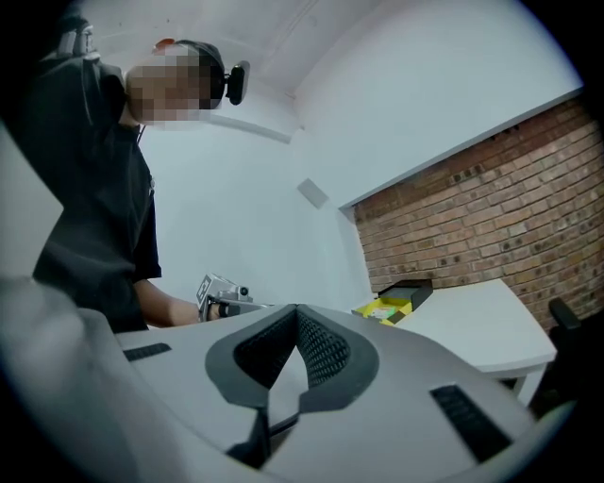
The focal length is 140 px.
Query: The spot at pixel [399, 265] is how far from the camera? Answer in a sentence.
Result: The distance from the camera to the spot at pixel [399, 265] is 83.8 centimeters.
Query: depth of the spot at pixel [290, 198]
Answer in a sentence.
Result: From the lens, the spot at pixel [290, 198] is about 105.5 centimeters away.
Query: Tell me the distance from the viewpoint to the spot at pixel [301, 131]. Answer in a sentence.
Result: The distance from the camera to the spot at pixel [301, 131] is 125.1 centimeters.
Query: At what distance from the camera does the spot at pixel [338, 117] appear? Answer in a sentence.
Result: The spot at pixel [338, 117] lies at roughly 99.9 centimeters from the camera.
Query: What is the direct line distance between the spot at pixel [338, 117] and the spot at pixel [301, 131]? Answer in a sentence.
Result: The spot at pixel [301, 131] lies at a distance from the spot at pixel [338, 117] of about 41.0 centimeters.
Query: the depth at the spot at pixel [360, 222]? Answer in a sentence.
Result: The spot at pixel [360, 222] lies at roughly 108.6 centimeters from the camera.
